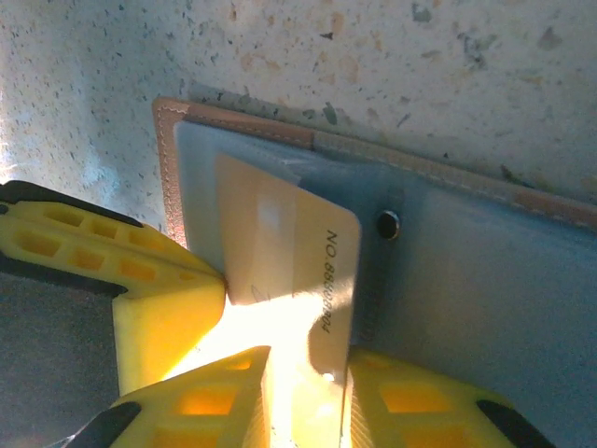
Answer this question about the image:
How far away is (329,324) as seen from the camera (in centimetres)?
8.0

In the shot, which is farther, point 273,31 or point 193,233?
point 193,233

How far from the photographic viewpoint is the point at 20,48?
17.5 cm

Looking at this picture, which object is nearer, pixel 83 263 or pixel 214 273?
pixel 83 263

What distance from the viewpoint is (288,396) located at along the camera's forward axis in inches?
4.20

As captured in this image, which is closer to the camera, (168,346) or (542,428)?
(542,428)

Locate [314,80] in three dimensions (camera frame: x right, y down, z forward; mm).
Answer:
(3, -33, 82)

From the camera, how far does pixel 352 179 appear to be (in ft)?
0.246

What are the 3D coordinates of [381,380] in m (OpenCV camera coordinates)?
(0.016, 0.030, 0.071)

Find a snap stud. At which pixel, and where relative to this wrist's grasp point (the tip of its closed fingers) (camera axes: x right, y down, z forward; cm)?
(387,225), offset (1.6, -3.5, -1.9)

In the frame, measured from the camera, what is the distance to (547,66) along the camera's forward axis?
5.6cm

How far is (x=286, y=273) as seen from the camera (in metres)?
0.088

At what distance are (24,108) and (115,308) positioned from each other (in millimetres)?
180

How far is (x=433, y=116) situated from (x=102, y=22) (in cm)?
12.0

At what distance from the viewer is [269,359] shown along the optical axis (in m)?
0.082

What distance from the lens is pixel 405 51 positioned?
0.068 meters

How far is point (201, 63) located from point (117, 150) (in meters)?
0.070
